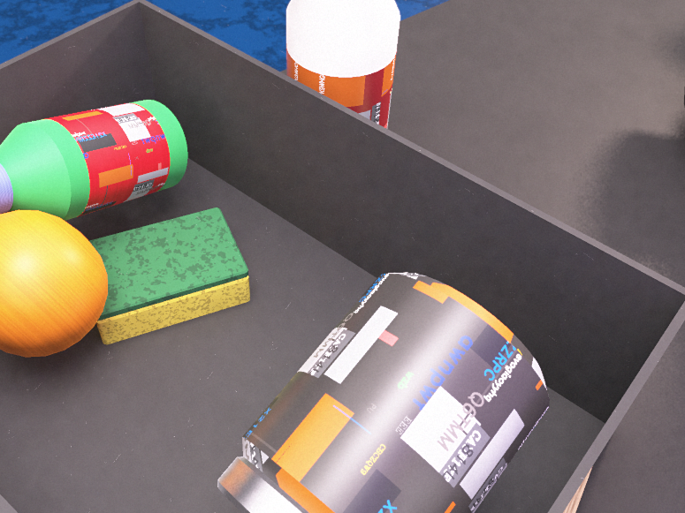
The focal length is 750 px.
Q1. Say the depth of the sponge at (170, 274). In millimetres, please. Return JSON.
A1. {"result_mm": 444}

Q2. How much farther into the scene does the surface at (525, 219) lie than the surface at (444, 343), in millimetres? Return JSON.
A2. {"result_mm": 105}

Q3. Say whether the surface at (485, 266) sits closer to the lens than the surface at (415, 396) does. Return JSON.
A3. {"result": false}

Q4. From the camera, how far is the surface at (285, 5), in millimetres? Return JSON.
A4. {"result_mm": 1922}

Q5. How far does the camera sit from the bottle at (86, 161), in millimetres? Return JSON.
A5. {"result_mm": 407}

